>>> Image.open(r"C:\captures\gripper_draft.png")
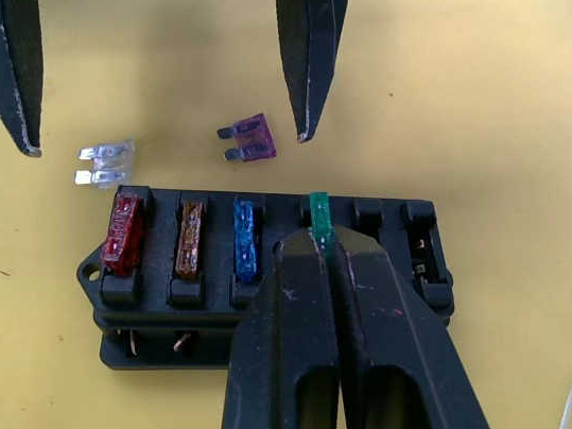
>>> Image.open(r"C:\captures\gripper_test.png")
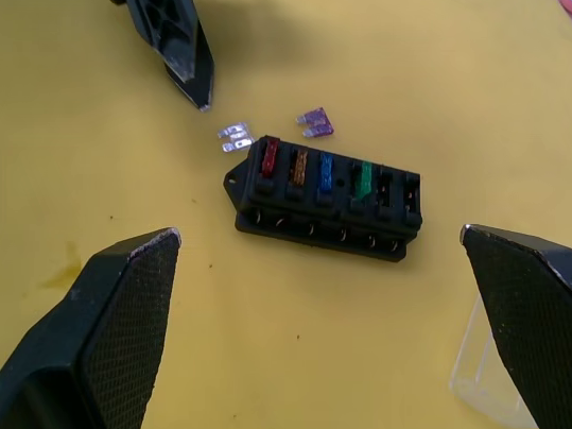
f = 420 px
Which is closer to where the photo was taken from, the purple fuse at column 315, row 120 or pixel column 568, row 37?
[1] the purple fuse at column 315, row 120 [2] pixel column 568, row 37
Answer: [1] the purple fuse at column 315, row 120
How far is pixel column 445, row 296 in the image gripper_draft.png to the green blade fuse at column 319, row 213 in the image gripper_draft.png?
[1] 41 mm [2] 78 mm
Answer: [1] 41 mm
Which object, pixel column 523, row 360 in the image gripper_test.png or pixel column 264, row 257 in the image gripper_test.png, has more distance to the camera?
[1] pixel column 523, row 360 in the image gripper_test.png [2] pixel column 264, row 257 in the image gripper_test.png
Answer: [2] pixel column 264, row 257 in the image gripper_test.png
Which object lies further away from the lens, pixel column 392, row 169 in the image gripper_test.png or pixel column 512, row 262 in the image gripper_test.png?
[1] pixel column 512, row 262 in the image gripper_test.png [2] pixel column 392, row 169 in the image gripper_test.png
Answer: [2] pixel column 392, row 169 in the image gripper_test.png
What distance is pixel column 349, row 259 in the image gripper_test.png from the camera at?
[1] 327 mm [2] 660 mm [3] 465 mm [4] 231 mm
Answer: [4] 231 mm
